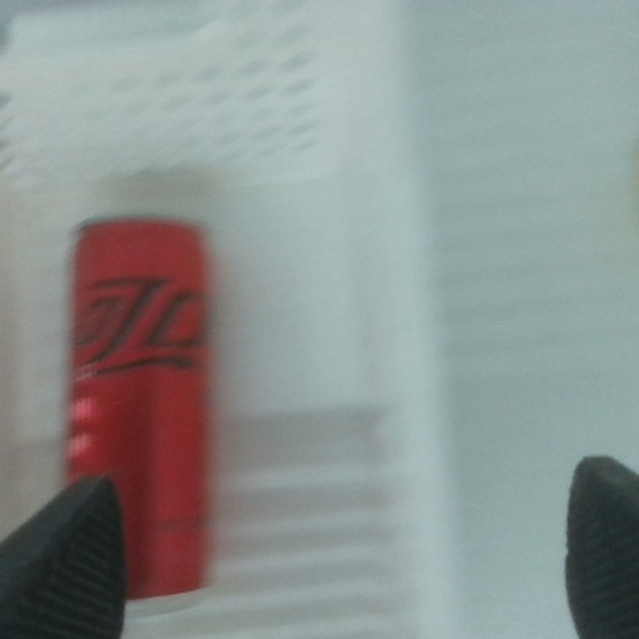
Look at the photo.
Does the red can measure less than 11 centimetres from side to side? Write 1 for yes and 0 for no.

1

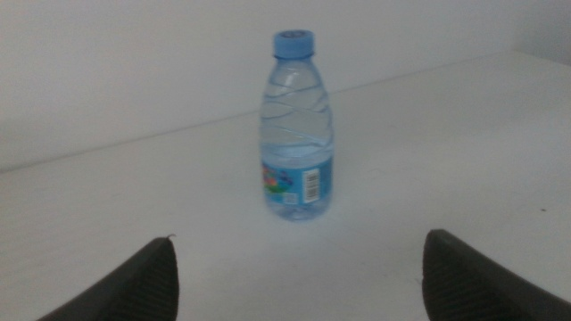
Does the bottle measure less than 3.1 centimetres from side to side? Write 1 for yes and 0 for no.

0

